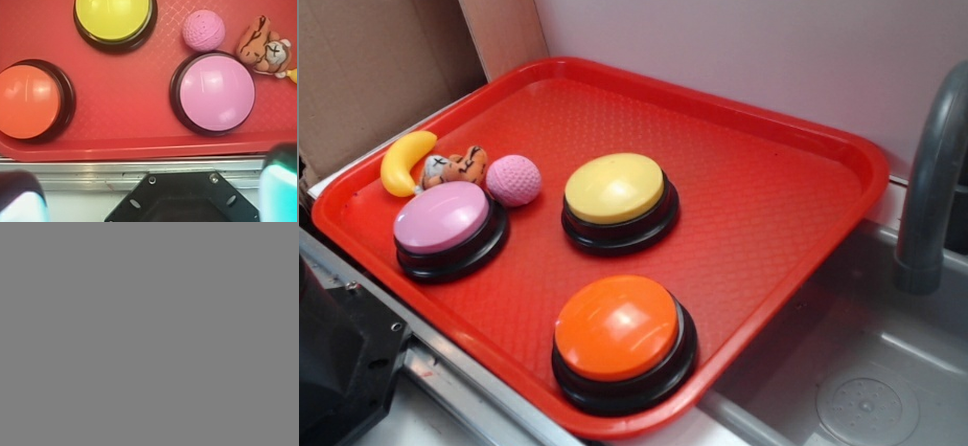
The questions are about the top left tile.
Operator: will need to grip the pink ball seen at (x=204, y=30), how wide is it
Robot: 4.1 cm
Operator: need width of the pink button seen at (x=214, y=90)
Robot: 7.1 cm
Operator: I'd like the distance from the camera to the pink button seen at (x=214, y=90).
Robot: 26.7 cm
